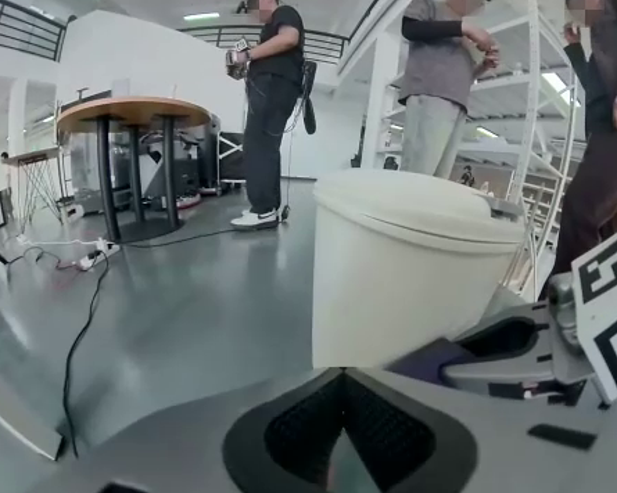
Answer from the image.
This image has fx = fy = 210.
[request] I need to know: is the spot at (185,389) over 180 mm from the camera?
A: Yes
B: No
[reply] A: Yes
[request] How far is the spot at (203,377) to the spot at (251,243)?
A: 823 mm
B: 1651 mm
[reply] A: 823 mm
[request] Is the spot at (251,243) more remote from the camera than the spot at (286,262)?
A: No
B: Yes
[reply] B: Yes
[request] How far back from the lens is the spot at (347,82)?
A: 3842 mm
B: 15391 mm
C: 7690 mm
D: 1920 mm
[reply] A: 3842 mm
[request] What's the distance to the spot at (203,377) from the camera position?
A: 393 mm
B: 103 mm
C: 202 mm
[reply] A: 393 mm
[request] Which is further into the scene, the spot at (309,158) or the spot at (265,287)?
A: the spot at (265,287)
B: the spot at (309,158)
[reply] B: the spot at (309,158)
